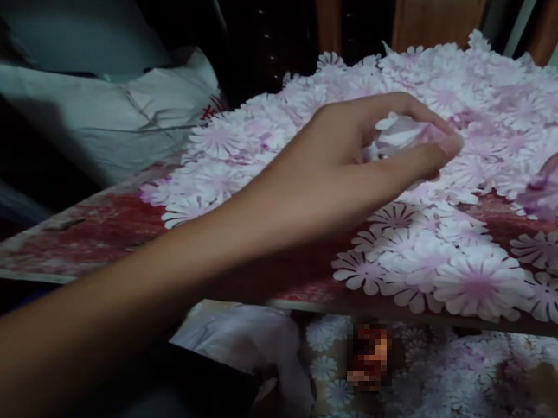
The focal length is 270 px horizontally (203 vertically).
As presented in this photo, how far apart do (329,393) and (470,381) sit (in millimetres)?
291

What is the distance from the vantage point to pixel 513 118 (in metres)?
0.30

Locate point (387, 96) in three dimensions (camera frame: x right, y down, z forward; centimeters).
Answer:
(5.4, -7.3, 13.8)

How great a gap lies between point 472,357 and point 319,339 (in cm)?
34.0

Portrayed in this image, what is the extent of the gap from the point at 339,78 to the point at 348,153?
0.41 meters

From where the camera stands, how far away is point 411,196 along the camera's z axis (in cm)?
27.1

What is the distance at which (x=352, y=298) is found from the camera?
0.18 m

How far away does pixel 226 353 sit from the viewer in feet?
1.92

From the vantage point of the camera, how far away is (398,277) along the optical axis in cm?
18.4

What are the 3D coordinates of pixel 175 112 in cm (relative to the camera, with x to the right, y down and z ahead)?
(-14.5, -19.4, 55.3)

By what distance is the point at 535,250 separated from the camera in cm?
17.6

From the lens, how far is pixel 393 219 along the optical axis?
254mm

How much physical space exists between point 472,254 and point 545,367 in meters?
0.61

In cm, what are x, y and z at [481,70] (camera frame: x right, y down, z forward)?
(29.1, -27.3, 37.6)

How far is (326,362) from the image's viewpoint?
51.9cm

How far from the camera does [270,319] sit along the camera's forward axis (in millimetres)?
585

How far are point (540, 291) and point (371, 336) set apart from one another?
0.48 m
